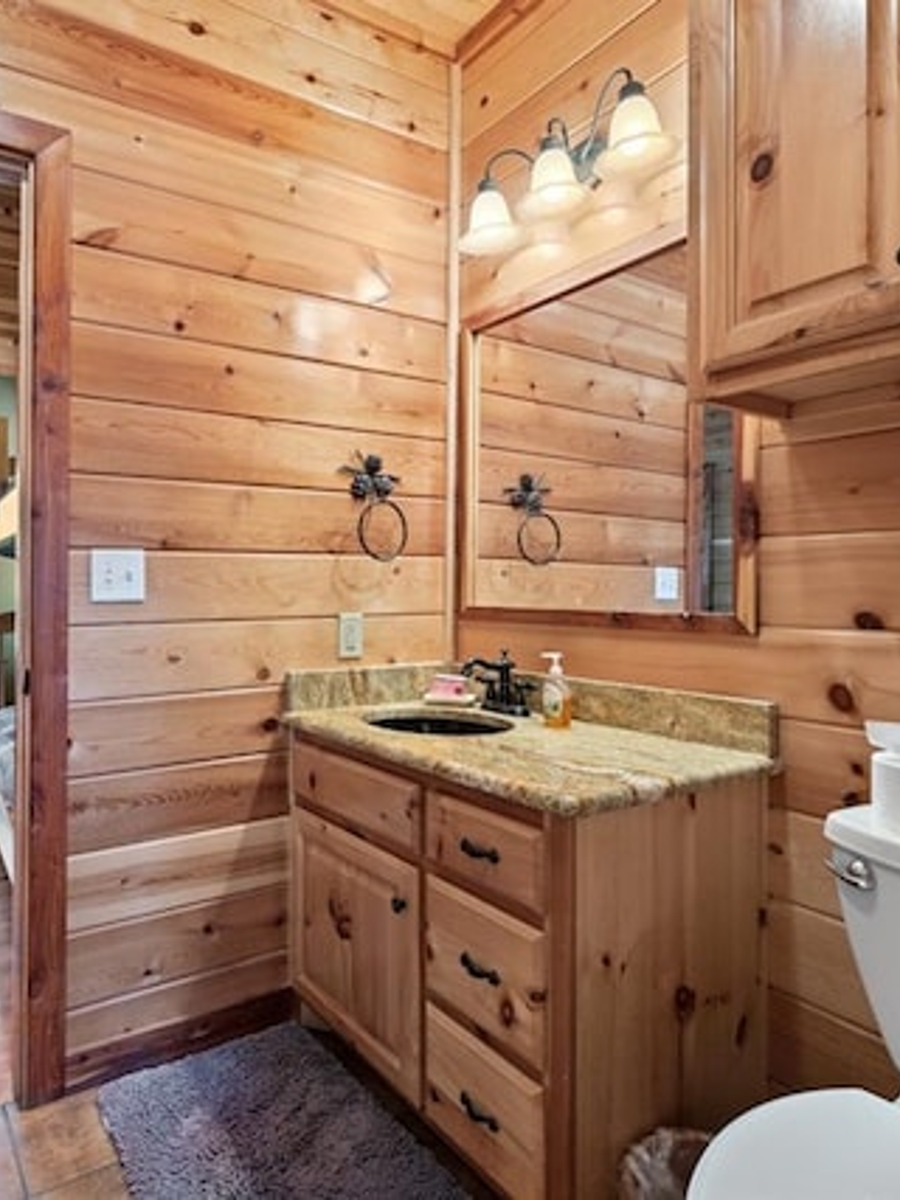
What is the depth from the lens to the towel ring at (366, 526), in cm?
219.7
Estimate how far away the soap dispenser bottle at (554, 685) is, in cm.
179.3
